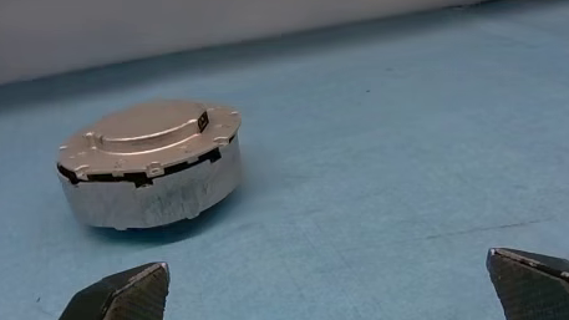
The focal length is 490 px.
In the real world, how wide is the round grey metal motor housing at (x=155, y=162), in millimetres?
~85 millimetres
